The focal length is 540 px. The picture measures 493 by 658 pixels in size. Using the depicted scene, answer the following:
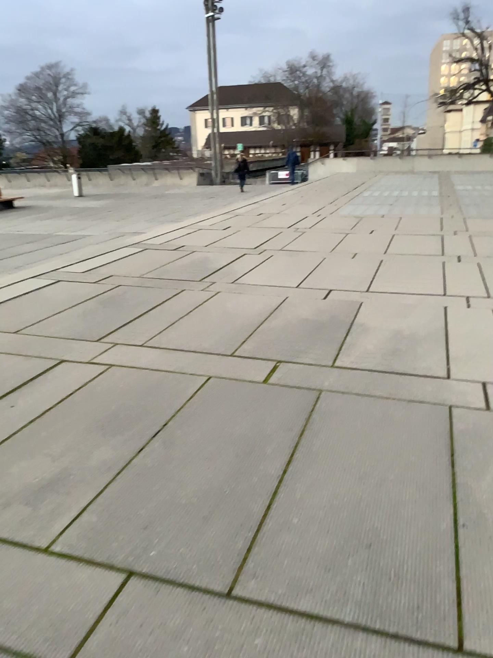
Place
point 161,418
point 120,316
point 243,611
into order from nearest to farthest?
point 243,611 → point 161,418 → point 120,316

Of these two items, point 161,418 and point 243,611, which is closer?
point 243,611

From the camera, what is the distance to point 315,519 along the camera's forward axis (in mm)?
2246

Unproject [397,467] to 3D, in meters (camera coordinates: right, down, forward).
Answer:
(0.73, 0.70, 2.60)

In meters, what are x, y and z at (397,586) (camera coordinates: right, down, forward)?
(0.53, 0.92, 1.90)

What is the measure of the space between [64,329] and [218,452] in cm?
237

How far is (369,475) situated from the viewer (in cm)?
254

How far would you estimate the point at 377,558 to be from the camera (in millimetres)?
2029

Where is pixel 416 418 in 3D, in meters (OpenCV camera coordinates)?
(0.96, 0.55, 3.07)

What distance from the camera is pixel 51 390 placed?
3467 mm

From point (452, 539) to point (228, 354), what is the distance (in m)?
2.21

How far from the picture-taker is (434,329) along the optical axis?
4473 mm

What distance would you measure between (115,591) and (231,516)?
22.0 inches

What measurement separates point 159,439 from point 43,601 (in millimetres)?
1098

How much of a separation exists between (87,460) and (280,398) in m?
1.21

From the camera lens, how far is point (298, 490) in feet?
7.99

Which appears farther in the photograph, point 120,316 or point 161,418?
point 120,316

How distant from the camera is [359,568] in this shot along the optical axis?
1979 mm

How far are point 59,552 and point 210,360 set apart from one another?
6.65ft

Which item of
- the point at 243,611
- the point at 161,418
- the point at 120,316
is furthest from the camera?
the point at 120,316

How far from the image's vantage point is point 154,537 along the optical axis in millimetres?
2145

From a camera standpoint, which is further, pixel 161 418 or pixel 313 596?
pixel 161 418

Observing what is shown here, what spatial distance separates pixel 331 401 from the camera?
3.31 meters
